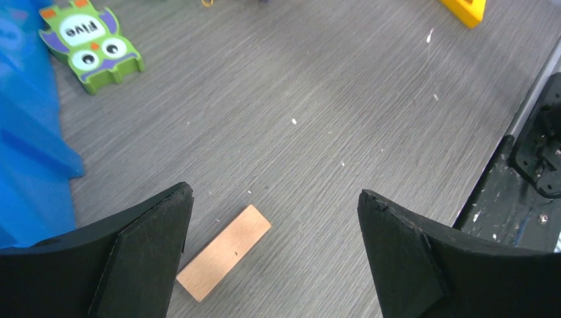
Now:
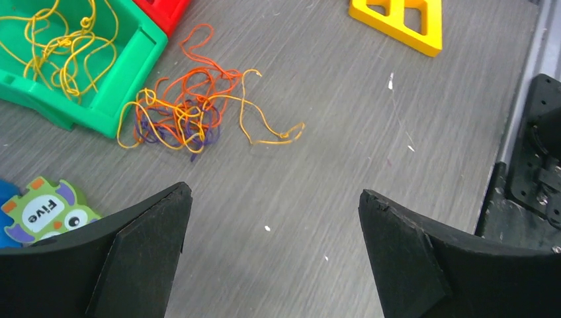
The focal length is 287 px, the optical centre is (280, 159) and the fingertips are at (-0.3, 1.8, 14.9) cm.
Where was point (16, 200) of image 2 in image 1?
[56, 10]
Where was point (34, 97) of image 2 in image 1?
out of view
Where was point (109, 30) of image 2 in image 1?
out of view
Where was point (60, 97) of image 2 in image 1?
out of view
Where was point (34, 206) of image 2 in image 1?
[73, 21]
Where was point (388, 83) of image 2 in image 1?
[426, 36]
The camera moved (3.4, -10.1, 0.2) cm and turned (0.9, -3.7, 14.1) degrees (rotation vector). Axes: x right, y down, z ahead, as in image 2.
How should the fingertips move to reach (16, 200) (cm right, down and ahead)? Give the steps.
Match in image 1: (56, 10)
Lens distortion: small
With the camera's turn undone = (56, 10) rotated by (-0.9, 3.7, -14.1) degrees = (59, 76)
Parallax in y = 76 - 200 = -124 px
Pixels from centre = 76 - 159 = -83 px
Depth = (focal length × move down - pixels from centre × move ahead) / parallax = (287 × (-10.1) - (-83) × 0.2) / (-124) = (-2898.7 - (-16.6)) / (-124) = -2882.1 / (-124) = 23.2 cm
Right of the camera ≈ -21.7 cm
Down from the camera ≈ 3.3 cm
From the fingertips = (right, down, depth) - fingertips = (-21.7, 3.3, 23.2) - (-0.3, 1.8, 14.9) = (-21.4, 1.5, 8.3) cm
Between the fingers? no
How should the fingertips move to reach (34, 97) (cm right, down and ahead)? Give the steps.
Match in image 1: out of view, so can't triangulate
Estimated depth ≈ 20.8 cm
Right of the camera ≈ -18.1 cm
Down from the camera ≈ -4.6 cm
From the fingertips = (right, down, depth) - fingertips = (-18.1, -4.6, 20.8) - (-0.3, 1.8, 14.9) = (-17.8, -6.4, 5.9) cm
Between the fingers? no
